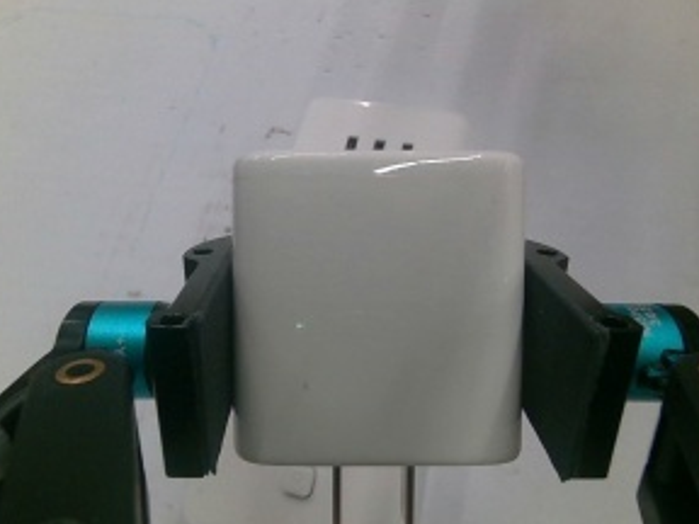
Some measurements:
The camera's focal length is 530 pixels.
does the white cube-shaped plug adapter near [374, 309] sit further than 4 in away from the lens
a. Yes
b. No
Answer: b.
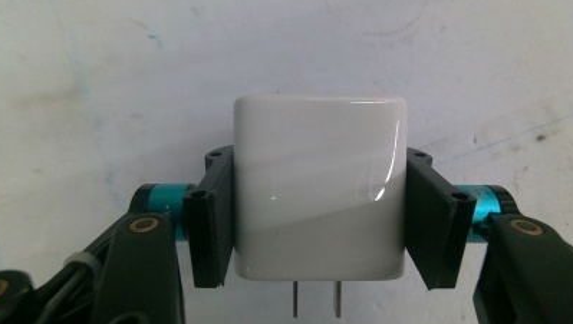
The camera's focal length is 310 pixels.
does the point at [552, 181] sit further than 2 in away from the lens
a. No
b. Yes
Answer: b.
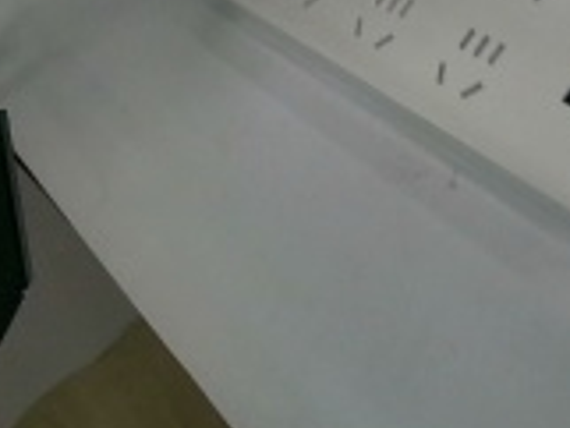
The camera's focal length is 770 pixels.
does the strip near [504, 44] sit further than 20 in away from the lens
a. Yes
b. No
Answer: b.
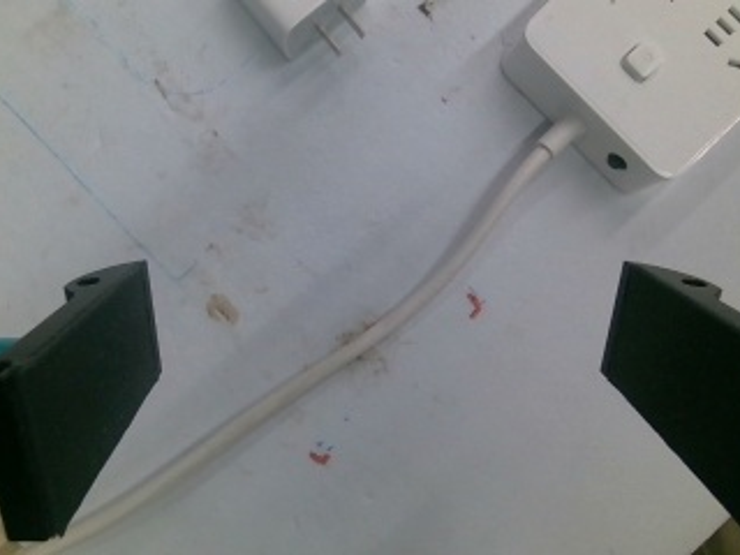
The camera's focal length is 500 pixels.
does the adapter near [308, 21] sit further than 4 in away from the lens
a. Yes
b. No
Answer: a.
